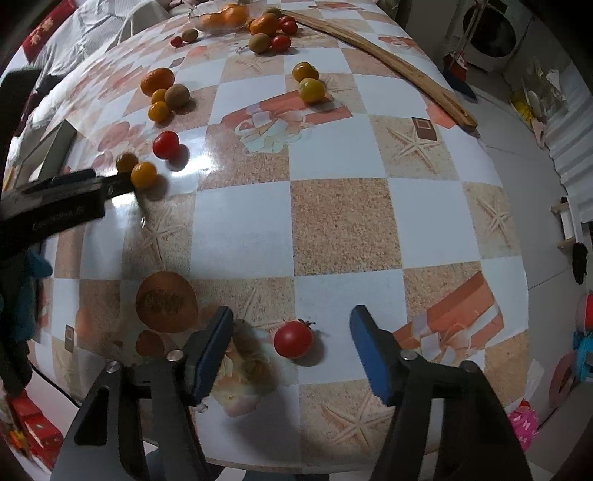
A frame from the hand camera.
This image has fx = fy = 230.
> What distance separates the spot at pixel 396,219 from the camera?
13.4 centimeters
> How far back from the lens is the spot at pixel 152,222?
14.6 centimeters
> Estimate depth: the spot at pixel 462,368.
6.2 centimeters
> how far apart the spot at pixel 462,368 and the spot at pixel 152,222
20.2 centimeters
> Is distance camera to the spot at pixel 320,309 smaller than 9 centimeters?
no
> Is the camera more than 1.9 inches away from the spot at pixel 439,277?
yes
